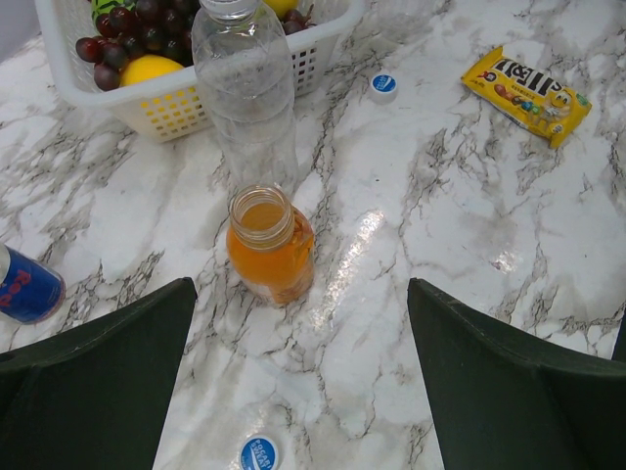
camera range to the spot at 465,36	18in.
the spot at 147,320 depth from viewpoint	4in.
range the spot at 465,36 to the spot at 143,40	14in.
measured distance the spot at 371,152 to the spot at 475,345	13in.
the spot at 475,345 vs the spot at 21,162 closest	The spot at 475,345.
the spot at 371,152 z distance from camera	15in.
